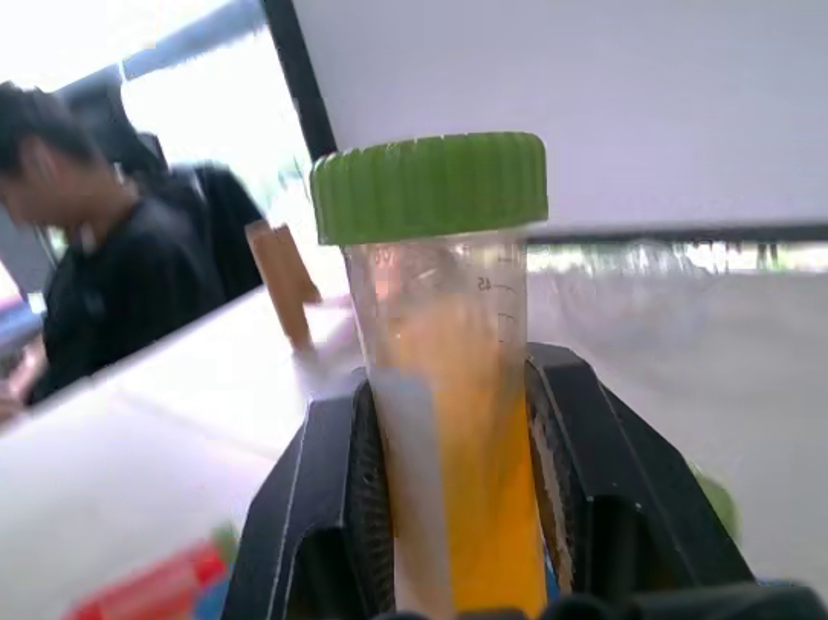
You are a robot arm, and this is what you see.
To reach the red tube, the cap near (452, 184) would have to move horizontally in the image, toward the left.
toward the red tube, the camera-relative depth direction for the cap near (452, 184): farther
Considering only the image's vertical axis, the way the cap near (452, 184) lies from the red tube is up.
